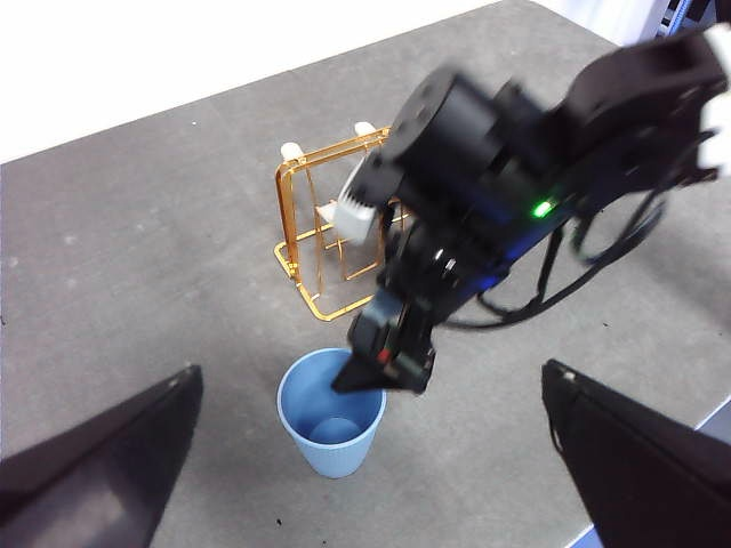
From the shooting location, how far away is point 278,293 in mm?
597

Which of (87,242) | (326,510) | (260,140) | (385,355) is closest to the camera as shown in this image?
(385,355)

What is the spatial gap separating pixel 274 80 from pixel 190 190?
27.9 cm

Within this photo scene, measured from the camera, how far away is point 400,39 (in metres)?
0.949

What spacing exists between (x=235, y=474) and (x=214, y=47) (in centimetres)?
63.1

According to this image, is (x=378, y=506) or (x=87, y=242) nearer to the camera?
(x=378, y=506)

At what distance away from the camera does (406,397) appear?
0.518 meters

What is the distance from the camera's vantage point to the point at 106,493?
92 mm

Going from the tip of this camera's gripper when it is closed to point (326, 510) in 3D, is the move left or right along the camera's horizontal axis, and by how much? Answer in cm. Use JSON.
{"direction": "left", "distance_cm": 4.2}

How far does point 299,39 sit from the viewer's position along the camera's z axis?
87.2 cm

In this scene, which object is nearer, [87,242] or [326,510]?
[326,510]

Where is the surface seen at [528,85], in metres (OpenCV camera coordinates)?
(0.256, -0.315, 0.865)

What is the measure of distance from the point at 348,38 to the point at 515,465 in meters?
0.768

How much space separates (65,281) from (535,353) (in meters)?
0.535

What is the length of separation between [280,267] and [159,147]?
11.76 inches

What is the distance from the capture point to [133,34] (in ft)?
2.353

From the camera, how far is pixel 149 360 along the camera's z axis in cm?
54.1

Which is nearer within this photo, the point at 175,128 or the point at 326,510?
the point at 326,510

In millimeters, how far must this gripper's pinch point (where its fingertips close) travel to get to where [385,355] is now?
215

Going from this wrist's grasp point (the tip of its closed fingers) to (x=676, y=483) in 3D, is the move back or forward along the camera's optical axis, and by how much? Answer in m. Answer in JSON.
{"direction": "back", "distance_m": 0.047}

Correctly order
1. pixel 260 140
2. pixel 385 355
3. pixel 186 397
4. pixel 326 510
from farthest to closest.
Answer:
pixel 260 140 > pixel 326 510 > pixel 385 355 > pixel 186 397

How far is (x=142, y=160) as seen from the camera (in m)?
0.738

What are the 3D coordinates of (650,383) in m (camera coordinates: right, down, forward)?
(0.279, 0.110, 0.527)

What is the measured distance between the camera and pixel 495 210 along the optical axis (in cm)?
28.2

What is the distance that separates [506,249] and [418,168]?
0.073 metres

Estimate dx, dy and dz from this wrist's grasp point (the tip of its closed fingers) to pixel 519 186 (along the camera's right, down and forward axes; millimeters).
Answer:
(77, -74, 143)

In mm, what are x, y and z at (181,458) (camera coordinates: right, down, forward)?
(-44, 42, 119)
